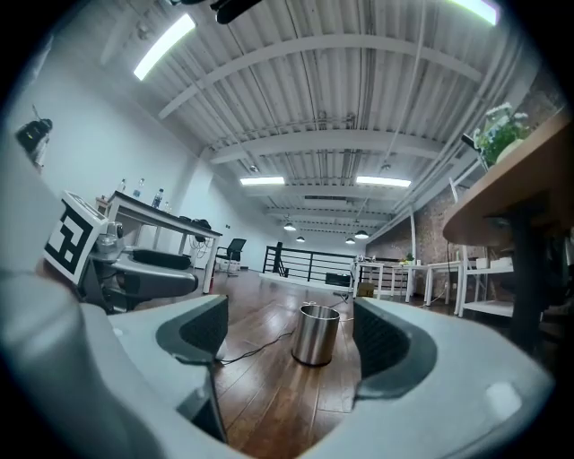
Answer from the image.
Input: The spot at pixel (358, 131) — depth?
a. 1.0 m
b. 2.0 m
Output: b.
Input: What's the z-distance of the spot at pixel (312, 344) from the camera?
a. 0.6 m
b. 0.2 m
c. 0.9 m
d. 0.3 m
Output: a.
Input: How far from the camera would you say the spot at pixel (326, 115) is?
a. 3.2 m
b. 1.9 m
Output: b.
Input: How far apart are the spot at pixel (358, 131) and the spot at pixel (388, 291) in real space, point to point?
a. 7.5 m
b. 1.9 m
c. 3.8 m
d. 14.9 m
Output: c.
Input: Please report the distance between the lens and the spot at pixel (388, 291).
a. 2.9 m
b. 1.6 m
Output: a.
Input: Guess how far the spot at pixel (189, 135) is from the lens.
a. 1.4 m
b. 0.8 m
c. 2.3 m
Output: c.
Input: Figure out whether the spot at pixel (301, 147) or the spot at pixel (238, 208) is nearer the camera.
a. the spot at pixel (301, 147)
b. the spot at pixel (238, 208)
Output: a.
